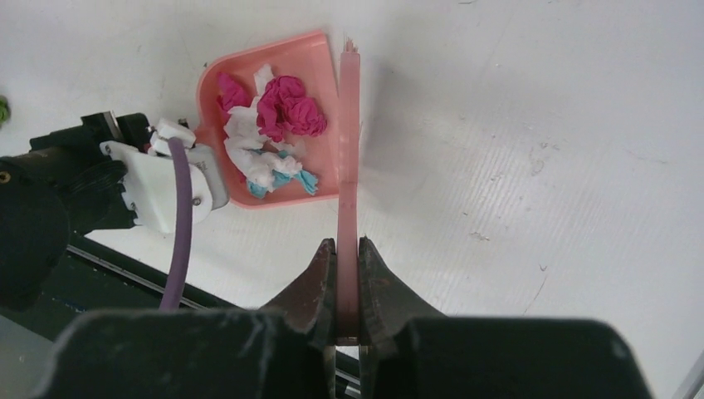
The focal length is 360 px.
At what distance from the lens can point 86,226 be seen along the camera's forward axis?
0.243 m

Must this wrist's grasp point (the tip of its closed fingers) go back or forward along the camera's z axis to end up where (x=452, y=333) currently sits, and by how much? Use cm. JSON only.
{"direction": "back", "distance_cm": 11.7}

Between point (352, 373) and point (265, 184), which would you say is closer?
point (265, 184)

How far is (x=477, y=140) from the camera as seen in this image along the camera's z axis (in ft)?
1.001

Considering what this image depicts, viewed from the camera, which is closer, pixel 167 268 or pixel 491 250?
pixel 491 250

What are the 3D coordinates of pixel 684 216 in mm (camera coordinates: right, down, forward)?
(269, 14, 280)

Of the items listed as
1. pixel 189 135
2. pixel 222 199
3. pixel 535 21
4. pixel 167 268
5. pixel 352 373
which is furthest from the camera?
pixel 167 268

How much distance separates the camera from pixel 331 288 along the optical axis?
0.093 meters

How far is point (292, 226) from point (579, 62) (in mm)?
285

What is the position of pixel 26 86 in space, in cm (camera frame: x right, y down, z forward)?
(-36.3, -12.7, 40.4)

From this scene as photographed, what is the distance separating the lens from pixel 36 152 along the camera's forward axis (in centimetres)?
22.0

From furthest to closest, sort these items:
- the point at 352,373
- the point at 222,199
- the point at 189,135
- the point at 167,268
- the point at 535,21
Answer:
the point at 167,268
the point at 352,373
the point at 535,21
the point at 222,199
the point at 189,135

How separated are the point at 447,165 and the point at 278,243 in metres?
0.181

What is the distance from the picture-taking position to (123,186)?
232 millimetres

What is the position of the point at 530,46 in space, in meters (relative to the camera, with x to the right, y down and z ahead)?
(0.146, -0.123, 0.284)

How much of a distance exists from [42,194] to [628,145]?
0.385 metres

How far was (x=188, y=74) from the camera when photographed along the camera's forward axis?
1.163ft

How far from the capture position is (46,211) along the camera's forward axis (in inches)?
6.41

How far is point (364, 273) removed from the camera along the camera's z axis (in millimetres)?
102

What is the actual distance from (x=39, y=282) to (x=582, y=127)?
14.38 inches

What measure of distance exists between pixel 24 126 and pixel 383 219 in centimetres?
42.9

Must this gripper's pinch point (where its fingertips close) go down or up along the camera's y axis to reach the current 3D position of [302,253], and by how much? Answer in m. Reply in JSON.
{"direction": "down", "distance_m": 0.037}

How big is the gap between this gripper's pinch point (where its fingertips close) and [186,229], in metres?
0.103

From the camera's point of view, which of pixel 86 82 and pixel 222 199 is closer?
pixel 222 199

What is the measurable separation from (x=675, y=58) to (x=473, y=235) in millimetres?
199

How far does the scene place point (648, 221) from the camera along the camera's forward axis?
286mm

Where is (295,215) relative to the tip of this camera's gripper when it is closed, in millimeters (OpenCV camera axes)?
(-51, -2, 204)
